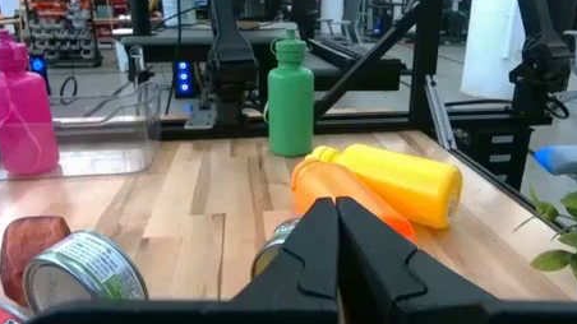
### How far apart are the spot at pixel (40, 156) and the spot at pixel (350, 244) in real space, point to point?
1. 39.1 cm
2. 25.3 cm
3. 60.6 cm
3.

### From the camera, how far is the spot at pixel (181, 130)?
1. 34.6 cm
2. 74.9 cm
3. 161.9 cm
2.

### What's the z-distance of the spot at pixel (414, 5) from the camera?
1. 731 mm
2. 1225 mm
1.

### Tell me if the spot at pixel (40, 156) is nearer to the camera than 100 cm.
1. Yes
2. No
1.

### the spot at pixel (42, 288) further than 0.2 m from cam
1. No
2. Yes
2.

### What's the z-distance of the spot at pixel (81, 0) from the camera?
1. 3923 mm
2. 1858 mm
1.

